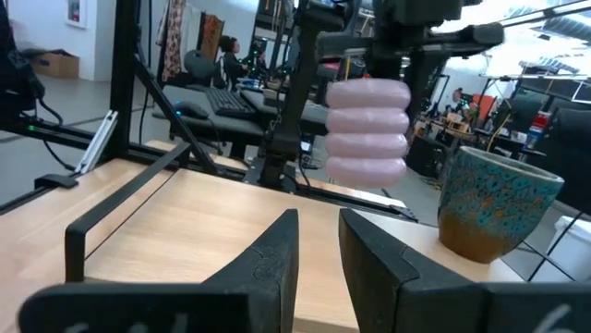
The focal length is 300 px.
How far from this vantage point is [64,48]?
388.8 centimetres

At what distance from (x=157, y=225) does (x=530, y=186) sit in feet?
1.138

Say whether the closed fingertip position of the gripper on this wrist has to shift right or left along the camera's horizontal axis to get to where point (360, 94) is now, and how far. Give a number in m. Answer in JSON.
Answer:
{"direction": "right", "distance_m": 0.055}

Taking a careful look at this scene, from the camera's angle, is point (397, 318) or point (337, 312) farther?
point (337, 312)

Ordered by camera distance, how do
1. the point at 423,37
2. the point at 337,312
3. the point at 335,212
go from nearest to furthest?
the point at 337,312 < the point at 423,37 < the point at 335,212

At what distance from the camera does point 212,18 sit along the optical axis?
136.57 inches

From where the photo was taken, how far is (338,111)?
0.989ft

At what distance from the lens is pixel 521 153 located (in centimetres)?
370.9

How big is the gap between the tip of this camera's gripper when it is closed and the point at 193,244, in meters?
0.165

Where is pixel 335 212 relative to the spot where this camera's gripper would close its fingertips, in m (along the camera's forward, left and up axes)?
(0.263, -0.042, -0.037)

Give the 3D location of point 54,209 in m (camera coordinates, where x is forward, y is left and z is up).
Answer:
(0.464, 0.374, -0.065)

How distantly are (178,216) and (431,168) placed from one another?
4.527 metres

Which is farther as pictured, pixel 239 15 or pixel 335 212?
pixel 239 15

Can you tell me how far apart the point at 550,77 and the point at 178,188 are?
5.236 m

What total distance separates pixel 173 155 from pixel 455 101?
4.913 m

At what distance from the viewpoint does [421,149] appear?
14.333ft

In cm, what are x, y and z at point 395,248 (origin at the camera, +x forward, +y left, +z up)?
(7.3, -2.5, -2.0)

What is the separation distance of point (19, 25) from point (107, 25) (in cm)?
107.2

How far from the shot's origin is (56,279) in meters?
0.347

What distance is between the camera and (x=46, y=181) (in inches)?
20.41

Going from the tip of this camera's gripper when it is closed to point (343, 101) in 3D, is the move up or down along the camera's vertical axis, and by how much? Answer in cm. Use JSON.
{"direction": "up", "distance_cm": 8.5}

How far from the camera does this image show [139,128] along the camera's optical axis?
2.555 ft

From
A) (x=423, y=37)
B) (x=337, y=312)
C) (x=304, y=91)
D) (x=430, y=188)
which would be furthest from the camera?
(x=430, y=188)

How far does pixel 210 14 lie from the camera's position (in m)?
3.464

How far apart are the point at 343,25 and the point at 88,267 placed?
0.529 m

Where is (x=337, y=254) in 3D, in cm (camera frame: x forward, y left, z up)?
(28.3, -4.2, -8.2)
